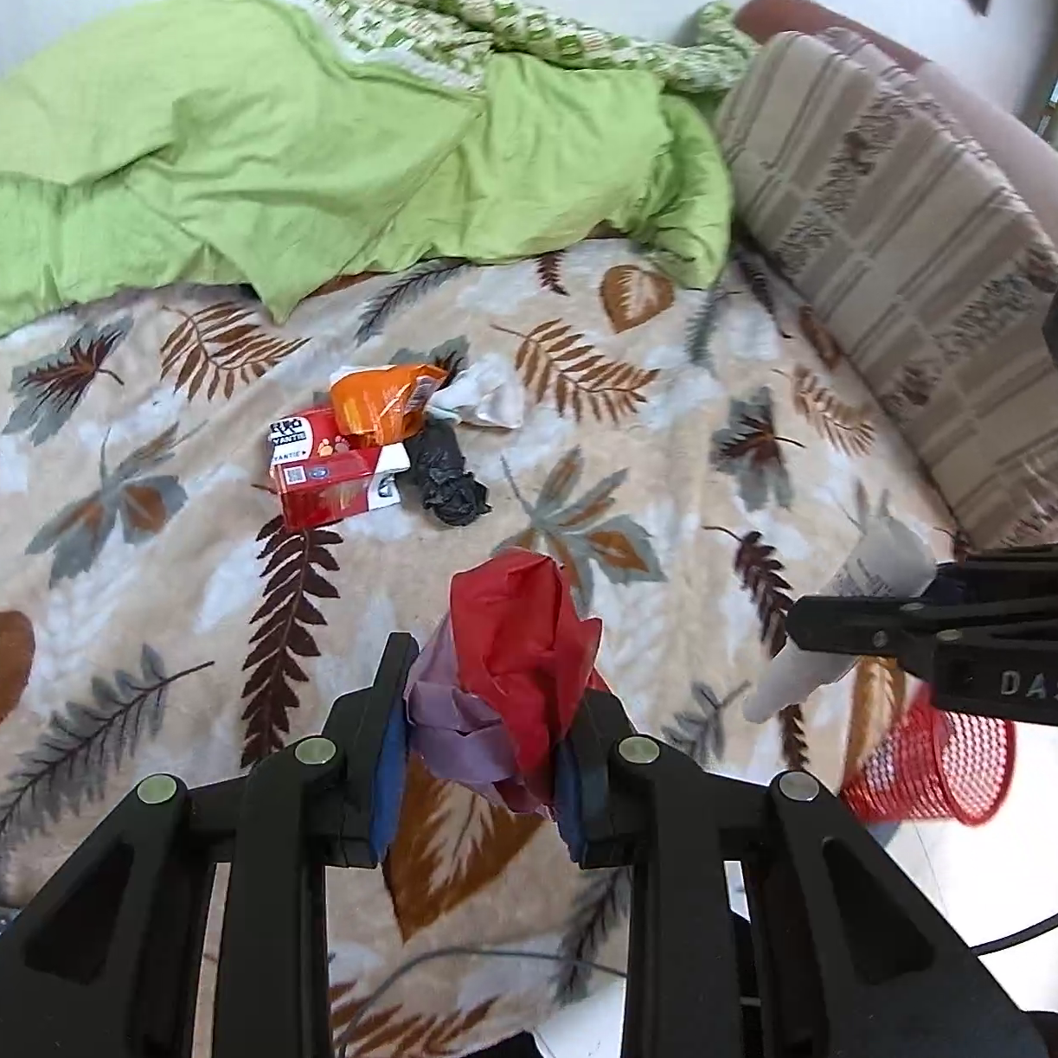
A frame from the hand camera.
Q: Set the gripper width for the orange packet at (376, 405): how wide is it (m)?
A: 0.067 m wide.
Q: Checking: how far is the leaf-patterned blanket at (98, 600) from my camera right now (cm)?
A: Maybe 29.9 cm.
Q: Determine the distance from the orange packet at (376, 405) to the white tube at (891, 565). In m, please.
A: Close to 0.308 m.
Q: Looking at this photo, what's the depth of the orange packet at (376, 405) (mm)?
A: I'd say 349 mm.
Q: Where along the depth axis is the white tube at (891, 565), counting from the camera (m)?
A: The depth is 0.132 m.
